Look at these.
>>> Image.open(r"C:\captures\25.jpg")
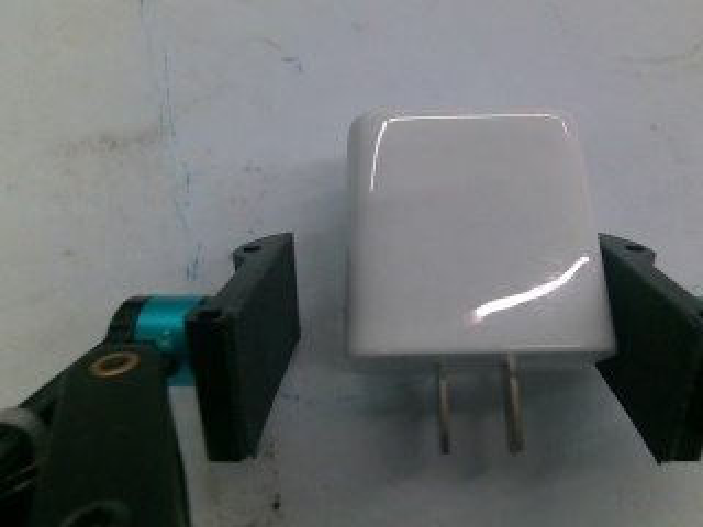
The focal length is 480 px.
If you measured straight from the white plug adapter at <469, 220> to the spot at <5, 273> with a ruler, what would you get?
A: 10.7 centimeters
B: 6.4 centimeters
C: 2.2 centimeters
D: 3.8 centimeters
A: 10.7 centimeters
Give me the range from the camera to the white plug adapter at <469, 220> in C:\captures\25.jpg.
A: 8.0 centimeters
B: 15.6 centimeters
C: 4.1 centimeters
A: 8.0 centimeters
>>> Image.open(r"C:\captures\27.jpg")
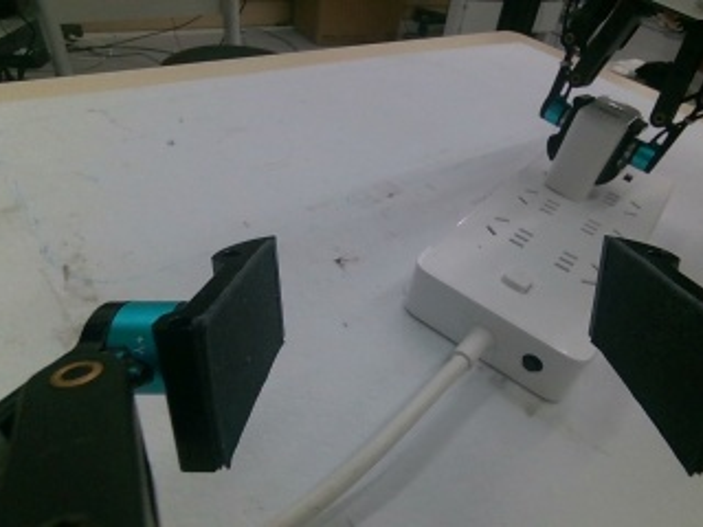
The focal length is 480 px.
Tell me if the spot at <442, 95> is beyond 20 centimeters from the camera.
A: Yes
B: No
A: Yes
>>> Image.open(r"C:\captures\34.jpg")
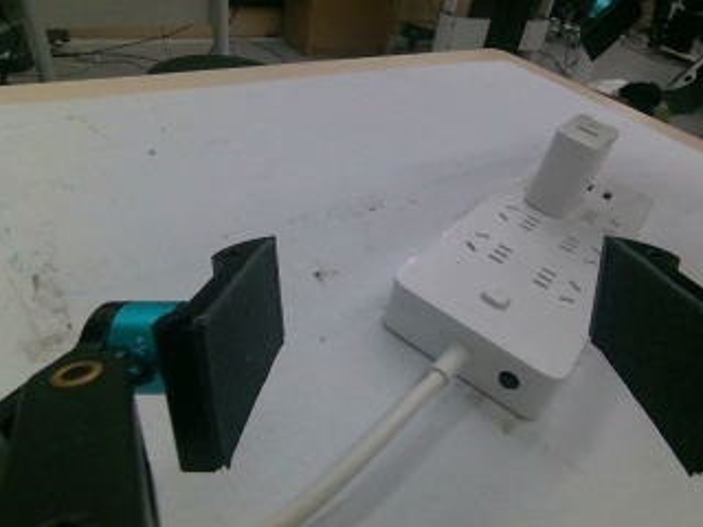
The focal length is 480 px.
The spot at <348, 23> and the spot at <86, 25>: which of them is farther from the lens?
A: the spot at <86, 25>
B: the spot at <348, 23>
B: the spot at <348, 23>
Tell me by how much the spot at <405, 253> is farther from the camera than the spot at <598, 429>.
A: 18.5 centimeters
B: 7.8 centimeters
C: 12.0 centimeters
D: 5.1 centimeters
B: 7.8 centimeters
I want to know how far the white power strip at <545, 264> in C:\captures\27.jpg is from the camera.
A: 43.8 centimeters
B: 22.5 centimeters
B: 22.5 centimeters
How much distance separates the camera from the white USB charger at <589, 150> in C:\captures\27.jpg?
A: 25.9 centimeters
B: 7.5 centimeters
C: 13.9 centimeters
A: 25.9 centimeters
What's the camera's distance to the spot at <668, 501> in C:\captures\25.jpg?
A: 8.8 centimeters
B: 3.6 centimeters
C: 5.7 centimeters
A: 8.8 centimeters
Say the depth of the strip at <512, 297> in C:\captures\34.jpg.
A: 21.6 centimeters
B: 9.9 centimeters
A: 21.6 centimeters
